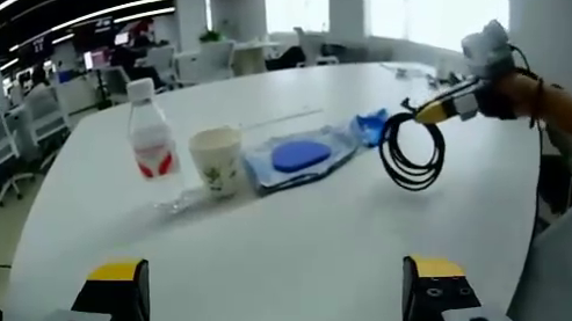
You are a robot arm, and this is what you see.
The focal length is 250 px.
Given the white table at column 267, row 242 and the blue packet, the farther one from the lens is the blue packet.
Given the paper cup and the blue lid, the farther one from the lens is the blue lid.
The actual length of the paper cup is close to 10.0 centimeters.
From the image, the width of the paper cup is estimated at 6.0 centimeters.
